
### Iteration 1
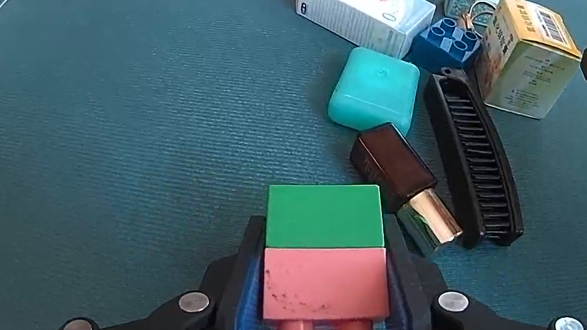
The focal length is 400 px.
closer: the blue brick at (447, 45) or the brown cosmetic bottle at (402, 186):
The brown cosmetic bottle.

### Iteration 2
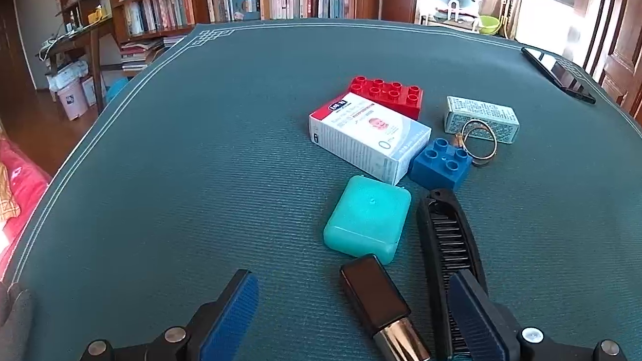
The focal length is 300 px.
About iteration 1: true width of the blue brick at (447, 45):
1.4 inches.
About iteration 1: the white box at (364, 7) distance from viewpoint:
8.5 inches.
